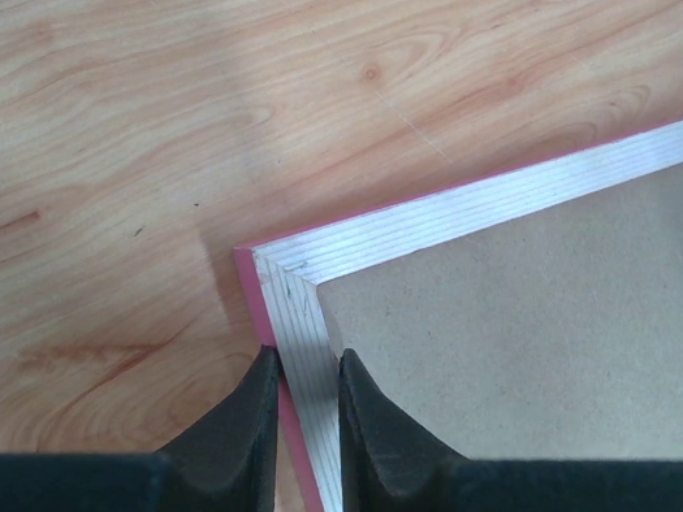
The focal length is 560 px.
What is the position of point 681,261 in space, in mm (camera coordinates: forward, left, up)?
(214, -126, -2)

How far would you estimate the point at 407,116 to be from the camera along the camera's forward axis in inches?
6.92

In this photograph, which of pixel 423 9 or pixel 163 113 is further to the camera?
pixel 423 9

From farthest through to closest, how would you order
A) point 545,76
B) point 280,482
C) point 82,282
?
point 545,76 → point 280,482 → point 82,282

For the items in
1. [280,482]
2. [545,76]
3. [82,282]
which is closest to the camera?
[82,282]

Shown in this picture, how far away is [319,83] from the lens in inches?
6.42

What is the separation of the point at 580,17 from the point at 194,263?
160 millimetres

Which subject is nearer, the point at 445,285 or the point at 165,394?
the point at 165,394

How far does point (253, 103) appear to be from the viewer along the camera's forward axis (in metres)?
0.155

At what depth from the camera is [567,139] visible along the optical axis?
203 millimetres

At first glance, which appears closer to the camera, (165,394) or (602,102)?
(165,394)

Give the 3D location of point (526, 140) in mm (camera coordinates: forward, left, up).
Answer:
(195, -62, 39)

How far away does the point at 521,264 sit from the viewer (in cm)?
18.6

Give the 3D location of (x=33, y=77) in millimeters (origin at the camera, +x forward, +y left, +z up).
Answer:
(132, 74, 43)

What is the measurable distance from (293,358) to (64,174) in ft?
0.240

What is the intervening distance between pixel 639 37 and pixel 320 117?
0.445ft

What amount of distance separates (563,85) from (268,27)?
0.108 m

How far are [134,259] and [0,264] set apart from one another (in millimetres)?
31

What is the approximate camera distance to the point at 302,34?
161mm

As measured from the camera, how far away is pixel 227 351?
153 mm

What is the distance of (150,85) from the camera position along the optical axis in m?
0.143

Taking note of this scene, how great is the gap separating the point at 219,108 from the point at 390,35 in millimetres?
59

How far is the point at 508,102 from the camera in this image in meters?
0.192
